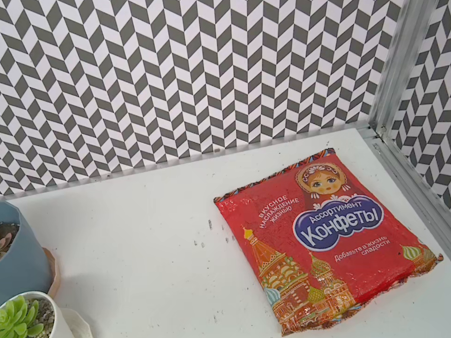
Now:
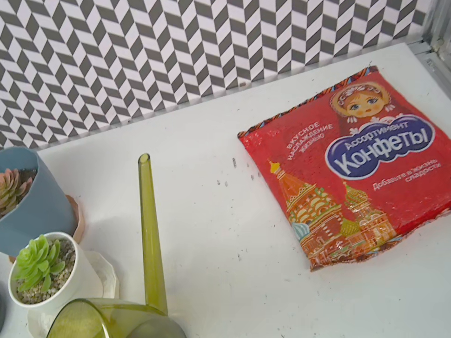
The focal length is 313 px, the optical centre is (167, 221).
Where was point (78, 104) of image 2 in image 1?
[59, 157]
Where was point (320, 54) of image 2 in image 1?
[285, 130]
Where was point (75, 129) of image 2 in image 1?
[53, 179]
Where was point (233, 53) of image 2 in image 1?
[210, 123]
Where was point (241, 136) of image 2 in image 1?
[216, 201]
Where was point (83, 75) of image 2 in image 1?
[67, 131]
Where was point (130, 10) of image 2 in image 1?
[118, 81]
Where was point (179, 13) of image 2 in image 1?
[162, 87]
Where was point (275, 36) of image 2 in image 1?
[247, 112]
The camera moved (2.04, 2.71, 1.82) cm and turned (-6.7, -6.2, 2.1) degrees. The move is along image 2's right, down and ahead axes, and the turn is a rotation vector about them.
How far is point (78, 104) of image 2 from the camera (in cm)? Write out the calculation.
In image 1: (59, 157)
Lens distortion: small, but non-square pixels can throw off triangulation
Depth by eye ≈ 61.8 cm
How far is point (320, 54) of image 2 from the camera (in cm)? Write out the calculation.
In image 1: (285, 130)
Lens distortion: small, but non-square pixels can throw off triangulation
Depth by eye ≈ 55.7 cm
